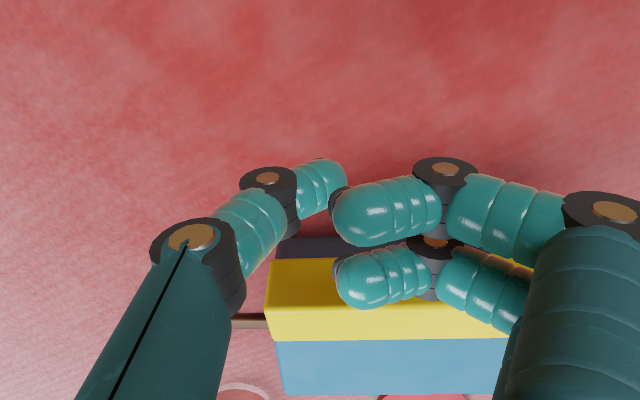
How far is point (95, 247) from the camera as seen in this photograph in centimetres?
33.5

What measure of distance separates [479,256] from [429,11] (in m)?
0.190

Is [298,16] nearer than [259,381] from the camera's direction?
Yes

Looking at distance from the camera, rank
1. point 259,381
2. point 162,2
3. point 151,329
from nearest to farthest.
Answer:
point 151,329, point 162,2, point 259,381

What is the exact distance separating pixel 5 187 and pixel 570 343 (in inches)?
15.63

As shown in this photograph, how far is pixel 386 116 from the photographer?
0.857ft

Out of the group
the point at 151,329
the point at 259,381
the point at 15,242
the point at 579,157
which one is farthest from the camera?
the point at 259,381

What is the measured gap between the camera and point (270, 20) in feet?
0.749

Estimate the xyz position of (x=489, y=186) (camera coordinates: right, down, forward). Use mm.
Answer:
(38, -3, 80)

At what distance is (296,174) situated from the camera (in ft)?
0.372

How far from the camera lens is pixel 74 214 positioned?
1.032 feet

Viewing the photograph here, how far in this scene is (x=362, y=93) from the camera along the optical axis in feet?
0.828

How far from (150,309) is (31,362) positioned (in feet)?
1.736

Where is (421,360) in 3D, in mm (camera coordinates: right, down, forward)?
(84, 132, 288)

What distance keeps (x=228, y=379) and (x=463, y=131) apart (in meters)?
0.405

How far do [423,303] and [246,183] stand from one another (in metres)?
0.140

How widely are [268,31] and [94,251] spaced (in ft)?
0.873

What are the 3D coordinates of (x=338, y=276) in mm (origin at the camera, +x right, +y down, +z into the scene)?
(5, 21, 97)

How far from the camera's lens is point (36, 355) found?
43.0cm

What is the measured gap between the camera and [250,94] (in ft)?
0.834

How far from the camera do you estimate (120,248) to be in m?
0.335

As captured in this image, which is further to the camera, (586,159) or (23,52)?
(586,159)
